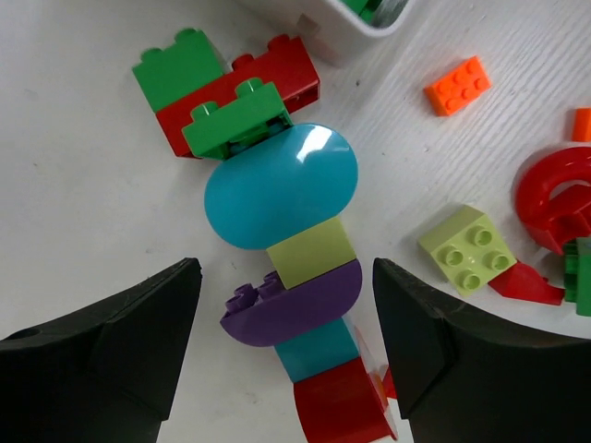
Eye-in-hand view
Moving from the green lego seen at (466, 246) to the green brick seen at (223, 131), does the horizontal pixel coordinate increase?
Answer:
no
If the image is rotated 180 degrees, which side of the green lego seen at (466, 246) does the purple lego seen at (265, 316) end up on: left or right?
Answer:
right
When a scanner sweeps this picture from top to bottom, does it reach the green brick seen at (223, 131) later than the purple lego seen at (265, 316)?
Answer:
no
